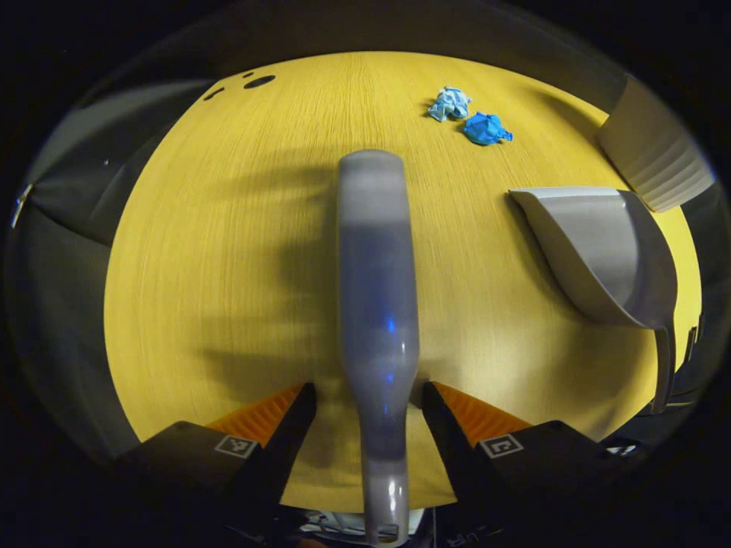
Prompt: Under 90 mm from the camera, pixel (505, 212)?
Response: no

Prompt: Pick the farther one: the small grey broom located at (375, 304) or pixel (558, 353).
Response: pixel (558, 353)

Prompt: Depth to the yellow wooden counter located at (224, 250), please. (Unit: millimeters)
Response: about 159 mm

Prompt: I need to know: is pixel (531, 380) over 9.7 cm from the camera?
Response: yes

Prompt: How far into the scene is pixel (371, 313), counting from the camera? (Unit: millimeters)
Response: about 106 mm

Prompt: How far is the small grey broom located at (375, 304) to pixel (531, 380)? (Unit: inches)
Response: about 5.5 in

